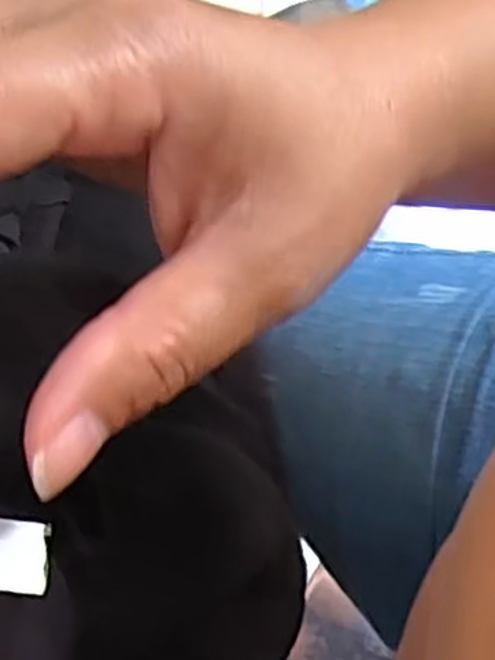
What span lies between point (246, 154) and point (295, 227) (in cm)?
1.6

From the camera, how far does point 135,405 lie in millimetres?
153

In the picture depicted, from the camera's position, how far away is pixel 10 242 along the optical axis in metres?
0.17

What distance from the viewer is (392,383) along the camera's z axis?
0.44m

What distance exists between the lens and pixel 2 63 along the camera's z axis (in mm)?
135

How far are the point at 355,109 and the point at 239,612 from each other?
174mm

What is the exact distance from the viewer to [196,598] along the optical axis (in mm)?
275

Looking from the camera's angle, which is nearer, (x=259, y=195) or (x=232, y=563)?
(x=259, y=195)

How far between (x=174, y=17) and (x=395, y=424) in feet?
1.02

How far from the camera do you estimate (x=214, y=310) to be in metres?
0.16

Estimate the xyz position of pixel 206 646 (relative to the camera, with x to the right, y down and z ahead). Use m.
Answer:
(-0.013, 0.096, 0.272)

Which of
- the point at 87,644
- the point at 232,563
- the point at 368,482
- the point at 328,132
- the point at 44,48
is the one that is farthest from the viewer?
the point at 368,482

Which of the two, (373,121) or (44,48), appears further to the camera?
(373,121)

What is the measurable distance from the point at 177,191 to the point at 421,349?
30.4 cm

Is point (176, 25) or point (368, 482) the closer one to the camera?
point (176, 25)

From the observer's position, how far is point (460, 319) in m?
0.45

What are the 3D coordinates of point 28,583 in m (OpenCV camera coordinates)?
(-0.038, 0.044, 0.154)

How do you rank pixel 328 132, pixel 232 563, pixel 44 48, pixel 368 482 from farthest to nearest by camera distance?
1. pixel 368 482
2. pixel 232 563
3. pixel 328 132
4. pixel 44 48

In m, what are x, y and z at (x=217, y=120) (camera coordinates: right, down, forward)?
(-0.005, -0.035, 0.153)

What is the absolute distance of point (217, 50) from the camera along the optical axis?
0.15 m

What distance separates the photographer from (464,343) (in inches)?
17.24

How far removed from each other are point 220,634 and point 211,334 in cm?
15.3
